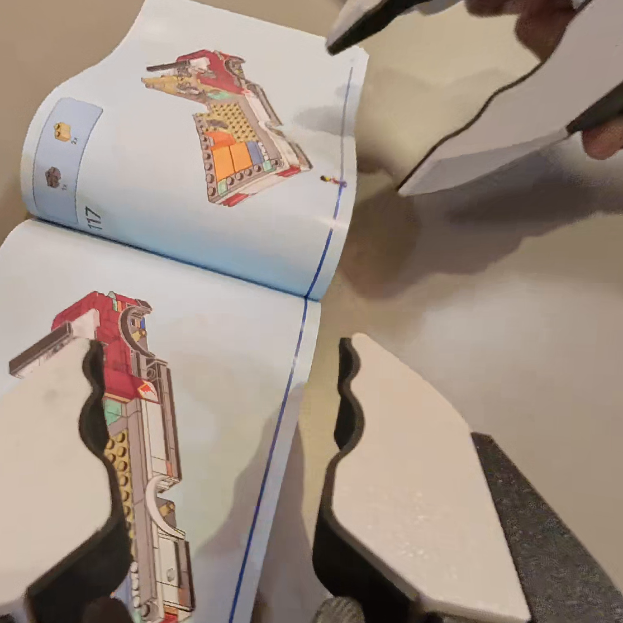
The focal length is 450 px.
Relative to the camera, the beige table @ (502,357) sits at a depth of 219 millimetres.
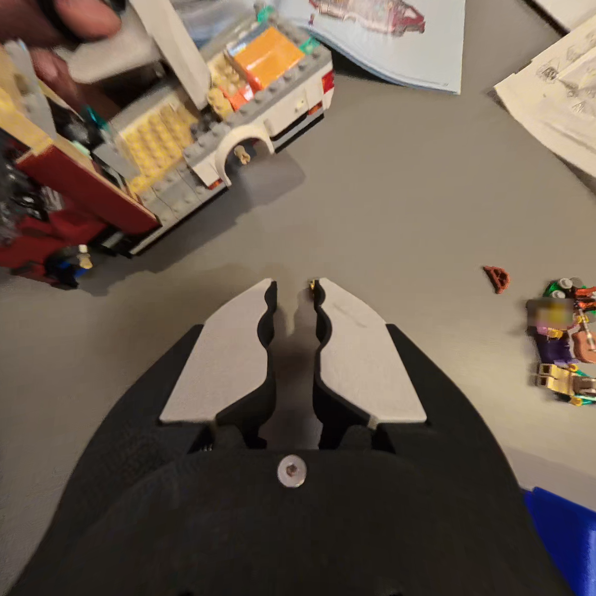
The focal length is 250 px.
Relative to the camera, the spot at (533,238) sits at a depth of 188 millimetres.
